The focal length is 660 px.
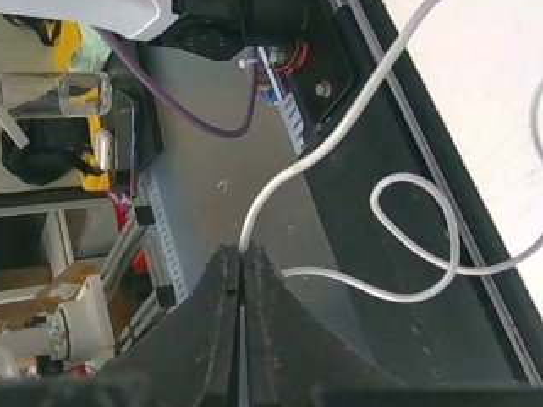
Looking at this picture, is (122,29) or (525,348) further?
(122,29)

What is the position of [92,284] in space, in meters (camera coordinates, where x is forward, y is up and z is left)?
(1.142, -0.141, 0.312)

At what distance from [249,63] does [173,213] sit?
0.288 metres

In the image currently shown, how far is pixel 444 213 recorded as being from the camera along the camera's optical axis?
1.491ft

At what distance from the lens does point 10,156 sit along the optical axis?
2696mm

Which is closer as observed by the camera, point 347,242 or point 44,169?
point 347,242

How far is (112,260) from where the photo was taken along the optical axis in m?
1.068

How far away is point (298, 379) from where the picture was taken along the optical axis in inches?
2.99

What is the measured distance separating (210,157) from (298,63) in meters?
0.222

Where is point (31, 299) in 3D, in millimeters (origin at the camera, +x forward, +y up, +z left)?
(2677, -393, 984)

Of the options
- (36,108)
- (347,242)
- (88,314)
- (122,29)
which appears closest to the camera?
(122,29)

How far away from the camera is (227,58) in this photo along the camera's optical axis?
1.756ft

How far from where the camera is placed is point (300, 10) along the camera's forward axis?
0.546 m

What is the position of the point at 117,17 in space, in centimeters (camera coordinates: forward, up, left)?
(45.3, 13.0, 10.8)

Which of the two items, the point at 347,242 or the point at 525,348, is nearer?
the point at 525,348

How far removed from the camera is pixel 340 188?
54.8cm

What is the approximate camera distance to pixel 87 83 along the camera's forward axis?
99.5cm

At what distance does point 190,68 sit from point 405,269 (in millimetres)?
413

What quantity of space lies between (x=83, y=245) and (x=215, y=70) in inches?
91.40

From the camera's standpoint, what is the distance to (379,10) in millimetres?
493

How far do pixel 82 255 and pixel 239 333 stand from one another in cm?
291.6

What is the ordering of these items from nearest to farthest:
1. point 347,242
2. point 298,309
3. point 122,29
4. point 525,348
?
point 298,309
point 525,348
point 122,29
point 347,242

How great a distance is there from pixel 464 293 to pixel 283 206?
22.7 cm
